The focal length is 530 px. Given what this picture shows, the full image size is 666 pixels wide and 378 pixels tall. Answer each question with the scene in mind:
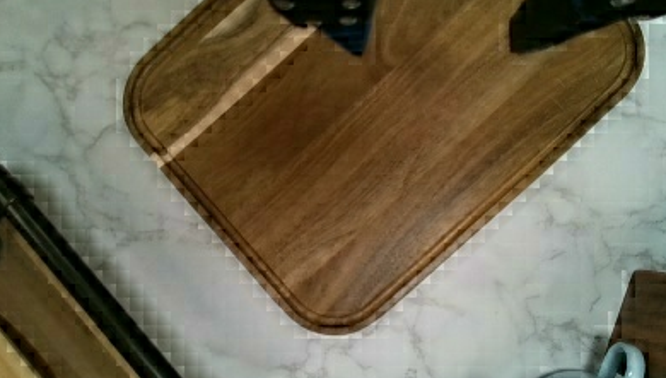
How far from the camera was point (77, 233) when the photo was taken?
1.571 feet

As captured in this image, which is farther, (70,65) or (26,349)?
(70,65)

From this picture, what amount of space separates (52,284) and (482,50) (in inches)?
16.38

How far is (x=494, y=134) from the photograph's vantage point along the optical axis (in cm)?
44.9

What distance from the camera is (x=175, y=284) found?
47.0 centimetres

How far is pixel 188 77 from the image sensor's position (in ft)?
1.551

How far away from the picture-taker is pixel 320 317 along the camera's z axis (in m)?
0.444

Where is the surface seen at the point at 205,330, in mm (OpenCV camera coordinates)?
(-111, 124, 464)

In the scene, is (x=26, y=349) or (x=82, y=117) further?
(x=82, y=117)

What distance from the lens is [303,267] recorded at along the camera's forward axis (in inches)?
17.67

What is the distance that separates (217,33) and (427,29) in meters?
0.187

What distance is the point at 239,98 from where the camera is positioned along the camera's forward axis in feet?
1.530

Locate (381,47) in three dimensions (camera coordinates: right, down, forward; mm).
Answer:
(43, -124, 459)

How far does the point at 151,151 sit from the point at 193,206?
6.4 centimetres

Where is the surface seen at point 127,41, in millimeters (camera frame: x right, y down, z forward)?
(-190, -136, 489)

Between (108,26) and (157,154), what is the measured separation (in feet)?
0.438

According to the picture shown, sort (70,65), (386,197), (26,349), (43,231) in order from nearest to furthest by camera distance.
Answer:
(26,349)
(43,231)
(386,197)
(70,65)

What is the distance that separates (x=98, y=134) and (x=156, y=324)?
0.590 ft

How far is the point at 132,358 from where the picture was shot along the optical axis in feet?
1.233

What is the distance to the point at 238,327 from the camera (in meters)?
0.463

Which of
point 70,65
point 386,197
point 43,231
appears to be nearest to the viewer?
point 43,231

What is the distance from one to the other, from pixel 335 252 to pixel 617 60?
11.48 inches

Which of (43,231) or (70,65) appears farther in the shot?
(70,65)
